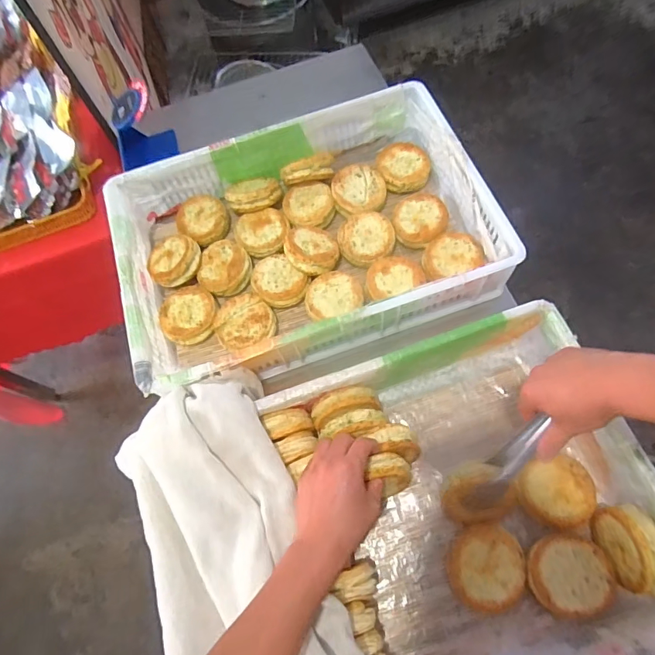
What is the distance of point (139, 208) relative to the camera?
832 mm

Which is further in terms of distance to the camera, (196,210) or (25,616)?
(25,616)

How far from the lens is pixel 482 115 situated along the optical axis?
2.063m

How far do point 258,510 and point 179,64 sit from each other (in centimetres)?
225.5

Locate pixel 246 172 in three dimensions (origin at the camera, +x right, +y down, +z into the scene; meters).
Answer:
(-0.155, -0.296, 0.855)

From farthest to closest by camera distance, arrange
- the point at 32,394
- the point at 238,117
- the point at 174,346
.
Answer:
the point at 32,394 > the point at 238,117 > the point at 174,346

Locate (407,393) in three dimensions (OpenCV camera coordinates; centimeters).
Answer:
(12.7, 10.5, 70.1)

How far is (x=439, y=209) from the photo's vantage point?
0.782 m

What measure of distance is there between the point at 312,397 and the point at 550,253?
1.648 metres

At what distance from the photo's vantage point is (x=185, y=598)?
0.513 metres

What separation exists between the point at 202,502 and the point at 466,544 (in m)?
0.346

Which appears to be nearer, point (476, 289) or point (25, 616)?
point (476, 289)

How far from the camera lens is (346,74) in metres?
1.011

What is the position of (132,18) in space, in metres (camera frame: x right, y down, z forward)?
(-0.770, -1.218, 1.780)

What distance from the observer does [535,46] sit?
76.08 inches

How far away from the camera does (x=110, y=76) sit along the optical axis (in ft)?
3.634

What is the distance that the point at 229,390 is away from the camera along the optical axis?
22.96 inches

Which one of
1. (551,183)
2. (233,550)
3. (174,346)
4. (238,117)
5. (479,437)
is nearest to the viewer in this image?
(233,550)

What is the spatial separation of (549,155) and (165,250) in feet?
6.011

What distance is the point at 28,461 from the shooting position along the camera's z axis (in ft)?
5.115

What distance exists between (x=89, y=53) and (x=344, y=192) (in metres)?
0.682

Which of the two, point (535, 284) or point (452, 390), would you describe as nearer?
point (452, 390)

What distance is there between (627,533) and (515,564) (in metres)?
0.137
